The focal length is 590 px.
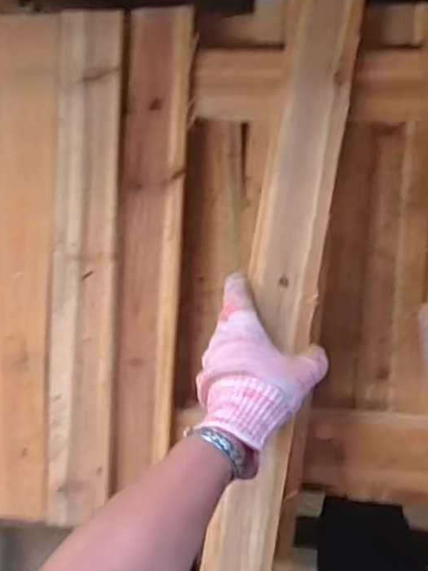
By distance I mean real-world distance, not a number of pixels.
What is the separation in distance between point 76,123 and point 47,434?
0.316m

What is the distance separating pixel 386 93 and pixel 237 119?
0.493 feet

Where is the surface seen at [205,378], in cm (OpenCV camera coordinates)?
(-0.7, 7.9, 51.2)

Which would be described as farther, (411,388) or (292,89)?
(411,388)

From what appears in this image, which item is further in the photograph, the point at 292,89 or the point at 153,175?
the point at 153,175

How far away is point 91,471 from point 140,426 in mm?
64

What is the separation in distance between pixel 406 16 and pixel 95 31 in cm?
31.0

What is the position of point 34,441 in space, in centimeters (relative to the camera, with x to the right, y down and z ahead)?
(-18.5, 16.1, 61.5)

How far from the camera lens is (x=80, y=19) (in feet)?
1.831

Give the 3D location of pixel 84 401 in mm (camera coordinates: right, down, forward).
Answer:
(-131, 117, 601)

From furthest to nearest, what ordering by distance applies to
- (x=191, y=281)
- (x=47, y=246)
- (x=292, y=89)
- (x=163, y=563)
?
(x=191, y=281)
(x=47, y=246)
(x=292, y=89)
(x=163, y=563)

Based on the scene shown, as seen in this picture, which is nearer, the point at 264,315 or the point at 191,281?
the point at 264,315

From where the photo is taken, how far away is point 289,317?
1.784 feet

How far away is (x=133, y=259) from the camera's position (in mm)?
593

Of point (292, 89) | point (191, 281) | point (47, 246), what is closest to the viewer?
point (292, 89)

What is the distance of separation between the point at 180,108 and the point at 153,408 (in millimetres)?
302

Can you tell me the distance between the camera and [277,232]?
0.545 m

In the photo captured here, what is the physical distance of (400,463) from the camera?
60.2cm

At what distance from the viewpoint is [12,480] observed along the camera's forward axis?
61.8 centimetres

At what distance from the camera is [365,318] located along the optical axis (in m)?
0.625

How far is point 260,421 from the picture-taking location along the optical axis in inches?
18.60

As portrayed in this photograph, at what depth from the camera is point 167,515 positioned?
0.401m

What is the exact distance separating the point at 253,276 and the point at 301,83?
0.594 ft
